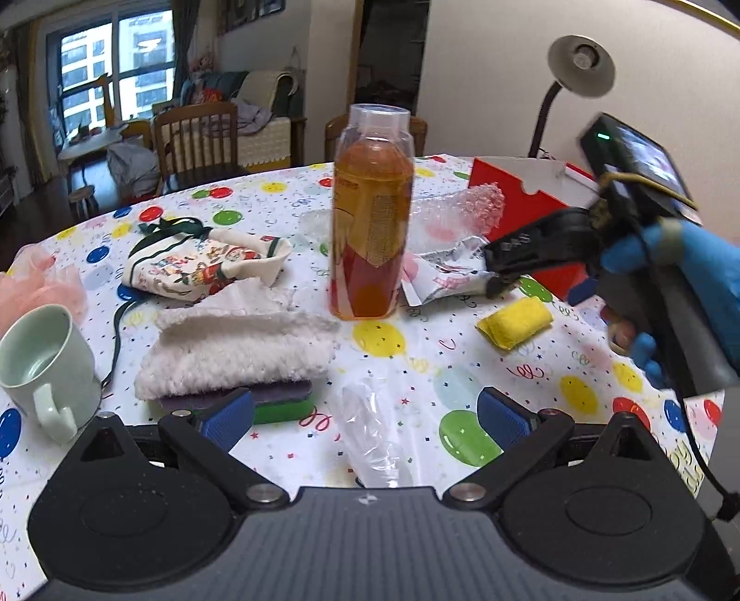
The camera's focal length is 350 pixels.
What's the depth to the desk lamp at column 581, row 69? Give it in cm. Roughly is fine. Answer: About 46 centimeters.
Is the orange drink bottle at column 371, row 221 more than 8 centimeters wide, edge to edge? Answer yes or no. Answer: No
Compare the orange drink bottle at column 371, row 221 with the purple-and-green sponge at column 277, row 403: which one is closer to the camera? Answer: It looks like the purple-and-green sponge is nearer.
Which of these two is further from the camera: the yellow cloth at column 515, row 320, the white fluffy towel at column 241, row 346? Answer: The yellow cloth is deeper.
